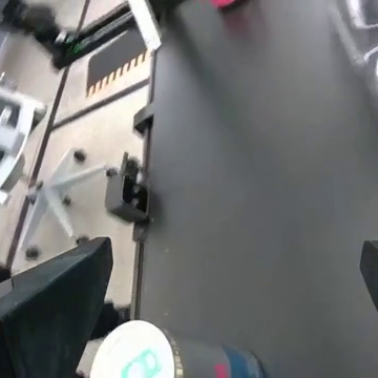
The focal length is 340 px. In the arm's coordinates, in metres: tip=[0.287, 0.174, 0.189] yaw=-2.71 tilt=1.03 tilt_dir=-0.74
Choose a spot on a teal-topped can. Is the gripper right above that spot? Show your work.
Teal-topped can: pixel (140, 361)
Where the gripper would land: (362, 335)
Error right in the picture ≈ -0.089 m
Error up in the picture ≈ -0.024 m
Picture right, in the arm's axes = (cos(yaw), sin(yaw)) = (cos(-2.71), sin(-2.71)) = (-0.908, -0.418)
Picture up, in the arm's axes = (-sin(yaw), cos(yaw)) = (0.418, -0.908)
Move = error right · picture right + error up · picture up = -0.089 · (-0.908, -0.418) + (-0.024) · (0.418, -0.908) = (0.071, 0.059) m
New position = tip + move = (0.287, 0.174) + (0.071, 0.059) = (0.358, 0.233) m
Distance to move = √(0.071² + 0.059²) = 0.092 m
Lined up (within 0.02 m)? 0.092 ≥ 0.02, so no
